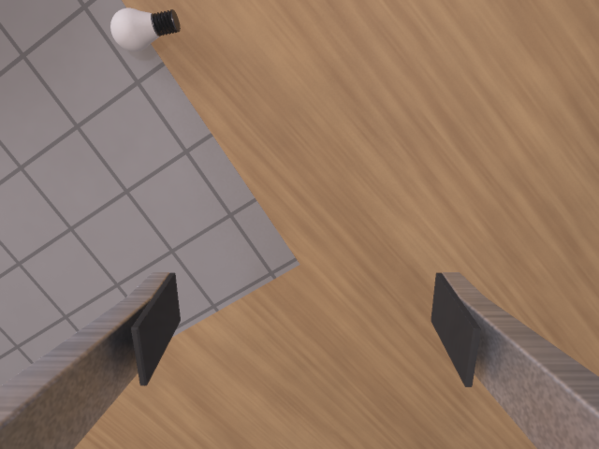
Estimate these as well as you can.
From the viewpoint of this photo, the bulb at (141, 27) is 227 millimetres away.
Looking through the camera, the surface at (540, 139) is about 256 millimetres away.
The surface at (165, 417) lies at roughly 329 millimetres from the camera.
Of the surface at (461, 390) and the surface at (498, 207), the one in front from the camera's view is the surface at (498, 207).
Taking depth into account, the surface at (144, 217) and the bulb at (141, 27) are 115 millimetres apart.
The direct distance between the surface at (570, 85) and the surface at (540, 139) works out to 33 millimetres.
Measured from the camera, the surface at (312, 138) is 260 millimetres away.
The surface at (144, 217) appears at a camera distance of 279 millimetres.
